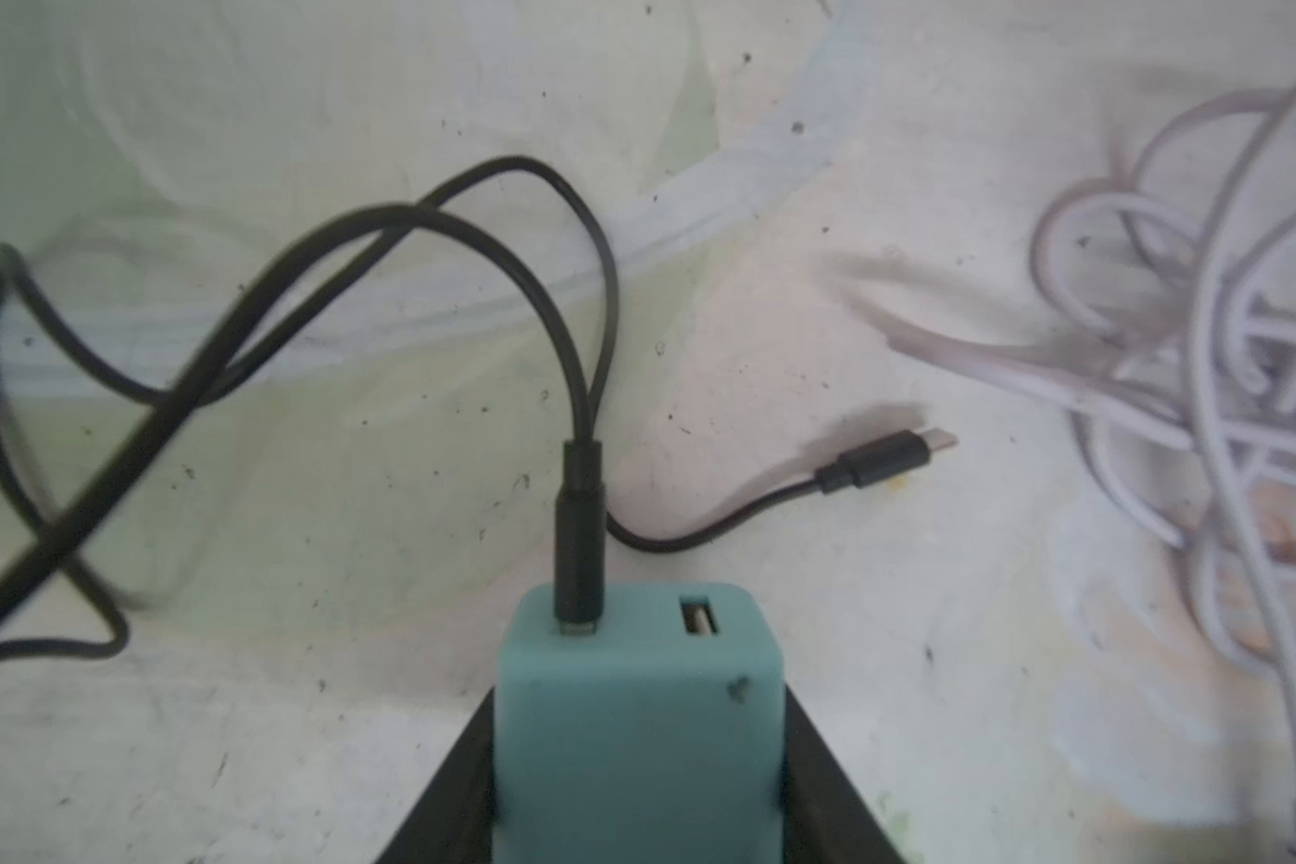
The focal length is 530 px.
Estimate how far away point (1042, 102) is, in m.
0.13
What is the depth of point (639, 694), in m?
0.07
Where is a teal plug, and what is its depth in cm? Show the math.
Location: (639, 712)
Edge pixels: (493, 743), (784, 743)
Size in the image = 784 - 493 = 291 px
Actual size: about 3.9 cm
Distance from the camera = focal length * actual size / size in the image = 530 * 3.9 / 291 = 7.1 cm
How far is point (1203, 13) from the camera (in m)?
0.13
